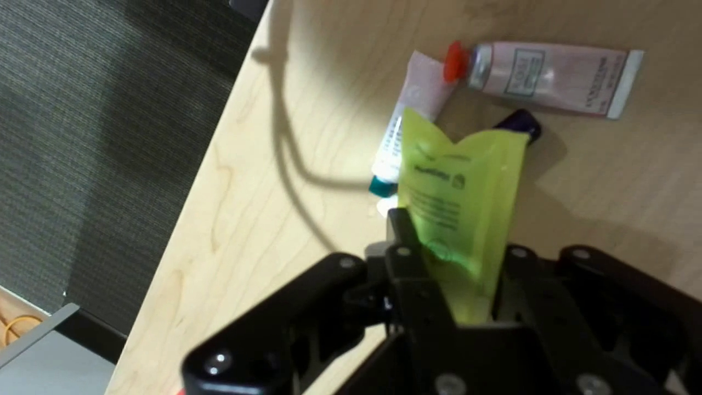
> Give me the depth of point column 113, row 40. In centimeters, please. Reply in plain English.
Approximately 101.8 cm.
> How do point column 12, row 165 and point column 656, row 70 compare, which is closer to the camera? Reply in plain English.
Point column 656, row 70 sits closer.
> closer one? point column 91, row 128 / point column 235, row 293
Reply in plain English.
Point column 235, row 293 is in front.
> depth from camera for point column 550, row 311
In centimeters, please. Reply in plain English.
Maybe 9.3 cm.
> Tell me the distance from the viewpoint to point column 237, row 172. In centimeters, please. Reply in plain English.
22.3 cm.
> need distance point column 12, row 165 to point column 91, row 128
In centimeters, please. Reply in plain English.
Best guess: 31.9 cm.
